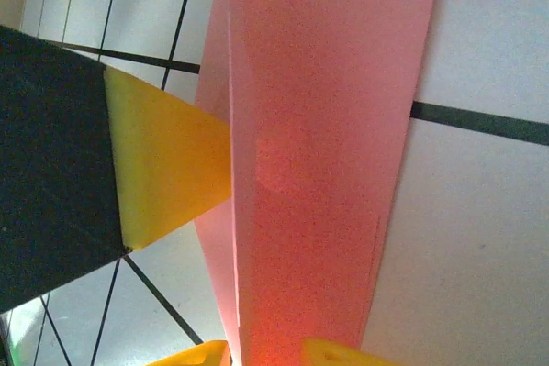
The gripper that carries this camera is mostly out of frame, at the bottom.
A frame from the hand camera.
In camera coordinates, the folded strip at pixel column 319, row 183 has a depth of 4 in.
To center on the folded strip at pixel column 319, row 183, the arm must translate right.
